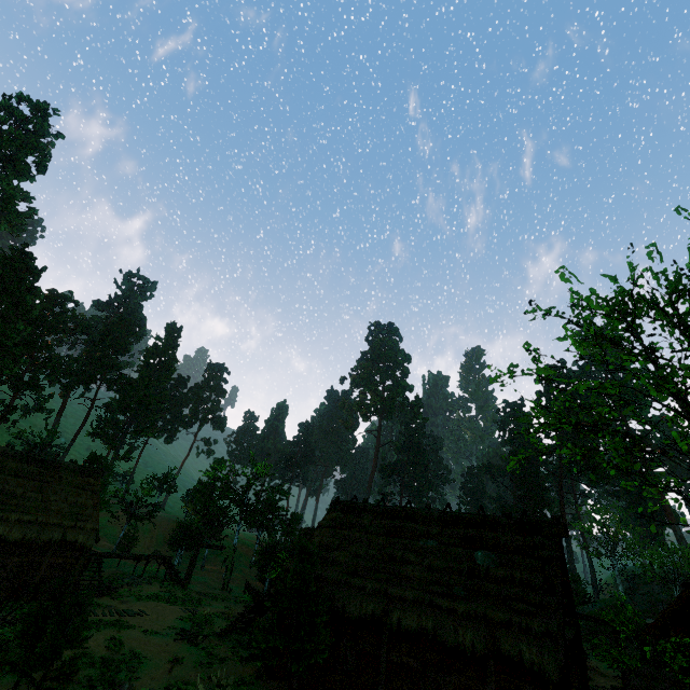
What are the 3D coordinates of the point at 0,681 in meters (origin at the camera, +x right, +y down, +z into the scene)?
(-12.63, 12.35, 12.65)

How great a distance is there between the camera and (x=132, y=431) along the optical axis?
58.3 meters

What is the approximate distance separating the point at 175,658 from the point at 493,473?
220 ft

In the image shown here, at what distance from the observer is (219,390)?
7394 cm

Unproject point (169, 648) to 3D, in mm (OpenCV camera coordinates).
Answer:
(-8672, 15023, 17078)

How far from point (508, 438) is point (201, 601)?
60887 millimetres

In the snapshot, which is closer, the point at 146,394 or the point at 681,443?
the point at 681,443

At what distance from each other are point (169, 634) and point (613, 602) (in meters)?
49.7

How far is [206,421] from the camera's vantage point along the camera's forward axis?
70062mm

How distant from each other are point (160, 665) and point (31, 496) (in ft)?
48.0

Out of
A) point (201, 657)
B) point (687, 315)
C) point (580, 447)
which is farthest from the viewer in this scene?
point (201, 657)

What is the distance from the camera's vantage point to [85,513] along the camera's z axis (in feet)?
80.0

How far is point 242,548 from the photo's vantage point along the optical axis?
57.3 m

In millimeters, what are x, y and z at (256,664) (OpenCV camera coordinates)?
(-4246, 15259, 16469)

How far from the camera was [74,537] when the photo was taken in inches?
892

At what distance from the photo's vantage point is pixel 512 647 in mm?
11516

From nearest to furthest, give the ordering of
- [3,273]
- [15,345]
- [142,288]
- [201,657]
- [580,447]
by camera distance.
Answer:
[580,447] → [201,657] → [3,273] → [15,345] → [142,288]

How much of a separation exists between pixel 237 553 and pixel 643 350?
201ft

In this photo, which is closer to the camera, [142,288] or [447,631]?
[447,631]

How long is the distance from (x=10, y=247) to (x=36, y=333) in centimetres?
1256

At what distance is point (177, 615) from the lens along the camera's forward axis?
22172 mm

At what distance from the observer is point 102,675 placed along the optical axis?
1414 centimetres

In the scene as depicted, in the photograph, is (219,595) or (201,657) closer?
(201,657)
